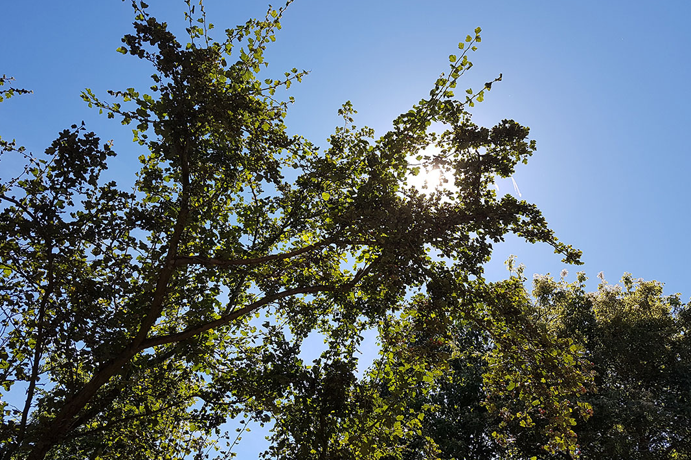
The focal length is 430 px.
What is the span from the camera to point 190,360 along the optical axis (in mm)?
6228

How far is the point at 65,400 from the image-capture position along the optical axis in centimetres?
562

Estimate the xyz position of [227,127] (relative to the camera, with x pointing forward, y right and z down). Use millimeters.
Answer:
(6134, -1659, -1444)

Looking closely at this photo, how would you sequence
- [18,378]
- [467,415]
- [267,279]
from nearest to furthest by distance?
[18,378], [267,279], [467,415]

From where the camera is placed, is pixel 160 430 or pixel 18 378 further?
pixel 160 430

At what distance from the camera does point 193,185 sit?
6479mm

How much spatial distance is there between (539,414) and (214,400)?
16.1 ft

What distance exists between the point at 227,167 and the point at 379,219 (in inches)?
98.6

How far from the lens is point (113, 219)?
5.81 metres

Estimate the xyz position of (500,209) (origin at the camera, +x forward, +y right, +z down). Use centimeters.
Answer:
(591, 213, -28)

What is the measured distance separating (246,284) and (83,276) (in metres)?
2.63

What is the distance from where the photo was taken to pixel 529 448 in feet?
56.7

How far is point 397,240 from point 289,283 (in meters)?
2.70

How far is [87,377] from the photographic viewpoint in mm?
8538

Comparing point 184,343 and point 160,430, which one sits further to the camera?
point 160,430

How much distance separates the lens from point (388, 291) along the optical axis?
720 cm

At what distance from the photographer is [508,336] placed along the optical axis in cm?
628

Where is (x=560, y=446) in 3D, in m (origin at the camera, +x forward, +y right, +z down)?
(6.04, 2.99, 3.01)

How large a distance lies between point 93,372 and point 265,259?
262 cm

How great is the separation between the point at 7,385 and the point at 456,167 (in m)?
6.22

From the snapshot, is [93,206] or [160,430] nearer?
[93,206]

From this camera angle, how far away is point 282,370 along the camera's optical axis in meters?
6.64

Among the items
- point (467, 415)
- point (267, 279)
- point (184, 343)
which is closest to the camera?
point (184, 343)
